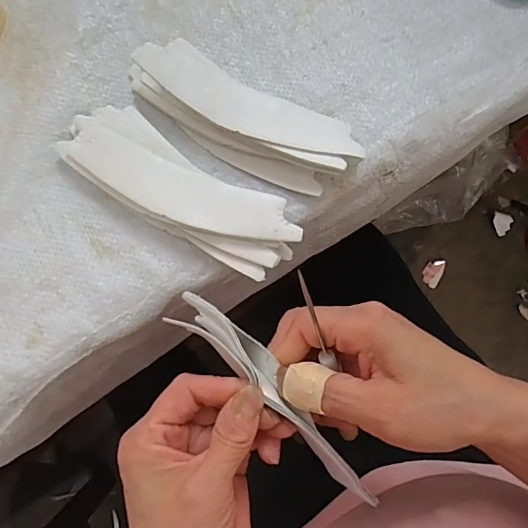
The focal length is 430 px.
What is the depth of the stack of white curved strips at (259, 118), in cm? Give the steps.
Edges: (132, 59), (345, 169)
Physical size ≈ 15.8 cm
Apparent size = √((345 − 132)² + (169 − 59)²) = 240 px
Depth = focal length × physical size / apparent size = 430 × 15.8 / 240 = 28.3 cm
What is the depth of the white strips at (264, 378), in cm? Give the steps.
Edges: (174, 319), (376, 506)
Physical size ≈ 14.2 cm
Apparent size = √((376 − 174)² + (506 − 319)²) = 275 px
Depth = focal length × physical size / apparent size = 430 × 14.2 / 275 = 22.2 cm
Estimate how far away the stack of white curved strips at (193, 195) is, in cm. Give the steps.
Edges: (72, 120), (292, 255)
Physical size ≈ 16.8 cm
Apparent size = √((292 − 72)² + (255 − 120)²) = 258 px
Depth = focal length × physical size / apparent size = 430 × 16.8 / 258 = 28.0 cm
